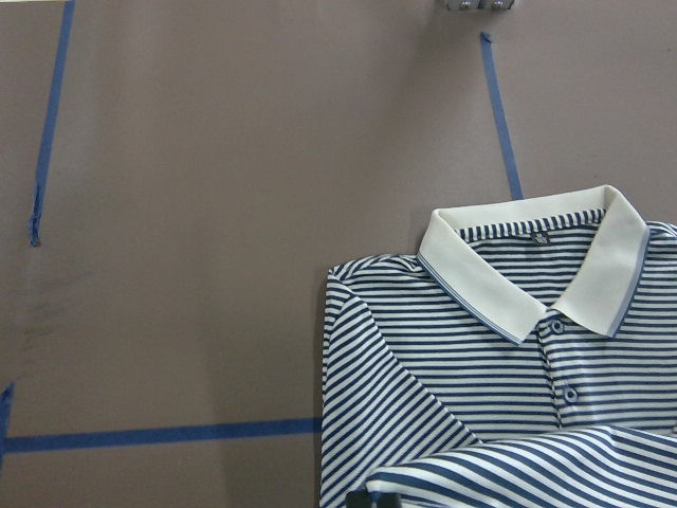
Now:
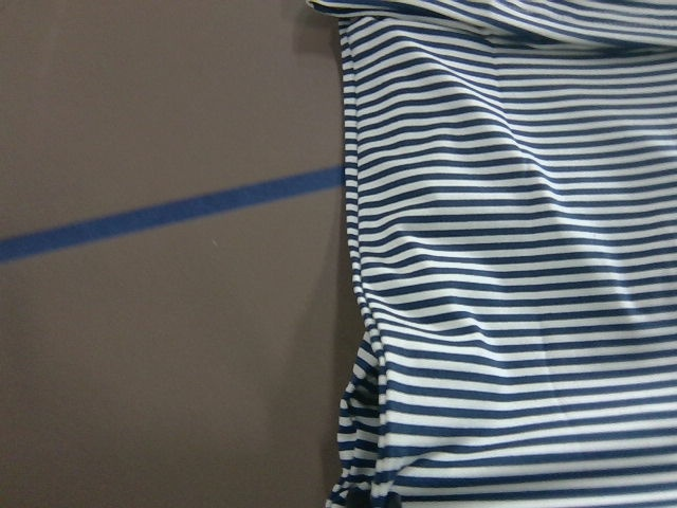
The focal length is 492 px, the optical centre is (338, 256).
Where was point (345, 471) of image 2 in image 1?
out of view
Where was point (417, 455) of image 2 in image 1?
out of view
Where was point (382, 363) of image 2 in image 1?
out of view
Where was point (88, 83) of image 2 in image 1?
[139, 359]
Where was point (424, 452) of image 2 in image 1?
out of view
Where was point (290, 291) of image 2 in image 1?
out of view
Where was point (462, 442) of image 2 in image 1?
out of view
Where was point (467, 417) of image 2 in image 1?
out of view
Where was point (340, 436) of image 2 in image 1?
out of view
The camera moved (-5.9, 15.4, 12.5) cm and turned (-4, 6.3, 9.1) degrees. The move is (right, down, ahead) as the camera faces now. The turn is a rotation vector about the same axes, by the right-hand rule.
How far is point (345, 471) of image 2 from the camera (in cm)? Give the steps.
Same point in image 1: out of view, so can't triangulate
Estimated depth ≈ 18.5 cm
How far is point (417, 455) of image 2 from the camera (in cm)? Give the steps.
Same point in image 1: out of view, so can't triangulate
Estimated depth ≈ 18.0 cm
